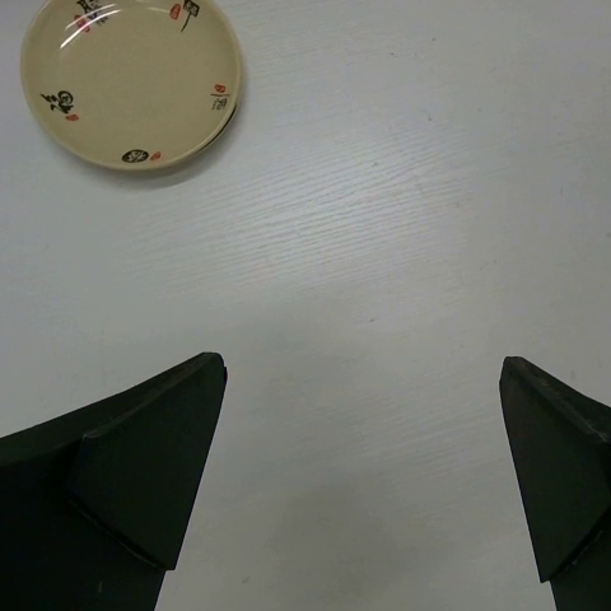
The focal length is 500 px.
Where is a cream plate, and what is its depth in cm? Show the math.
Position in the image: (134, 82)
Opposite edges: (23, 85), (241, 85)
Span in pixels = 241 - 23 = 218 px
Real span ~ 15.1 cm
Distance from the camera = focal length * real span / span in pixels = 500 * 15.1 / 218 = 34.6 cm
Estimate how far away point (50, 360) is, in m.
0.362
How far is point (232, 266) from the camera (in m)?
0.379
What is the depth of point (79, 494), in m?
0.081
